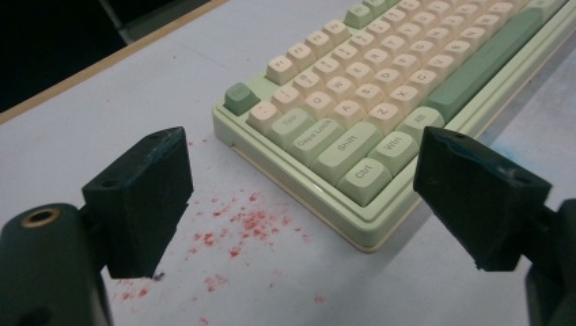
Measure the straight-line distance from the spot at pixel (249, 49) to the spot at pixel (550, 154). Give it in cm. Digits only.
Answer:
27.0
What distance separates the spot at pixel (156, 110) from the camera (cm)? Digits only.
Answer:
27.8
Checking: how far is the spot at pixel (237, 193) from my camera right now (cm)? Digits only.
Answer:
18.9
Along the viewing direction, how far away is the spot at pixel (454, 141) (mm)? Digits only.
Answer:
88
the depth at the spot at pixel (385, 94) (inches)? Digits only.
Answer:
7.1
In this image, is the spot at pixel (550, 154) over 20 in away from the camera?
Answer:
no
